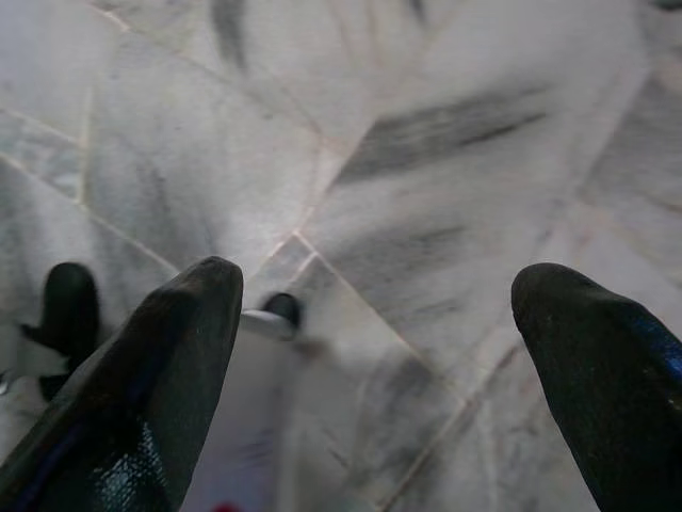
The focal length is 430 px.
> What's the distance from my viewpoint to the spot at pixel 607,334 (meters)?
0.068 meters.
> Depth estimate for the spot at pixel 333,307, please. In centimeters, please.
63.4 centimeters.
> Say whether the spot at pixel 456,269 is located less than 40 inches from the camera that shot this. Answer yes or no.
Yes.
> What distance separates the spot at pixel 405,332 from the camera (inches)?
25.2 inches.
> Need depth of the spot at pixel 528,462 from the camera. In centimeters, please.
64.6 centimeters.
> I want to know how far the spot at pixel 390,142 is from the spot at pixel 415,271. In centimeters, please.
19.9 centimeters.
